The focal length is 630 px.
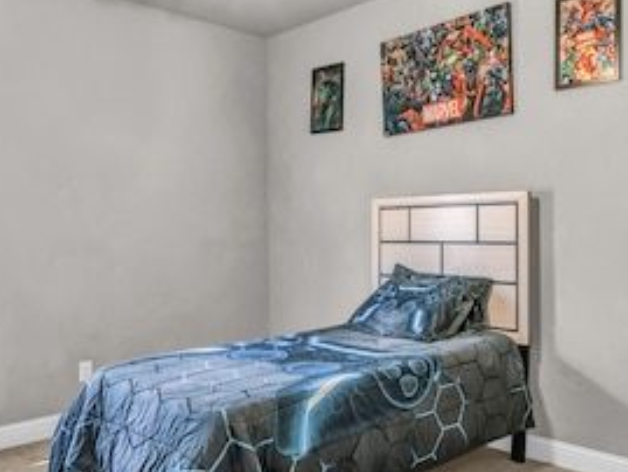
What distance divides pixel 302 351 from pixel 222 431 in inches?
37.9

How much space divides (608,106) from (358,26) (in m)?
1.76

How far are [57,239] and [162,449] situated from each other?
212 cm

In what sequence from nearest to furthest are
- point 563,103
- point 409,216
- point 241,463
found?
point 241,463 → point 563,103 → point 409,216

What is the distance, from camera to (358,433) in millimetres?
2355

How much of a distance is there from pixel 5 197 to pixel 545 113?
2.93 m

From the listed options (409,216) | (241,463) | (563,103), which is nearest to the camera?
(241,463)

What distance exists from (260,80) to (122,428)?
3.19m

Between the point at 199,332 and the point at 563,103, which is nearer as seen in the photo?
the point at 563,103

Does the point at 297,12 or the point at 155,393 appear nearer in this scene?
the point at 155,393

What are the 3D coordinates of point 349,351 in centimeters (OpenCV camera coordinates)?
(16, 52, 283)

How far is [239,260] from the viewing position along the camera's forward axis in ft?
15.2

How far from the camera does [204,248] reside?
444 cm

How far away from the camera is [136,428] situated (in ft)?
7.03

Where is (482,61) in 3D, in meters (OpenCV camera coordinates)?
(0.92, -0.95, 3.50)

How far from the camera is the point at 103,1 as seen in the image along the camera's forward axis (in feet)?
12.9

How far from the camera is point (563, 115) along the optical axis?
10.5 feet

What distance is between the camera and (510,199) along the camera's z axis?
3325 millimetres

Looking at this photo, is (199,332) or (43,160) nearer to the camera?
(43,160)

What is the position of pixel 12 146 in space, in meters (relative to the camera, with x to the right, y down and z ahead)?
(-1.67, -0.49, 3.56)

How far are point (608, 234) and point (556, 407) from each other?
3.00 ft

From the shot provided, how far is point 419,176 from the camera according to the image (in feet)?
12.6

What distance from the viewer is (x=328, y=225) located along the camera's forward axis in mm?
4383
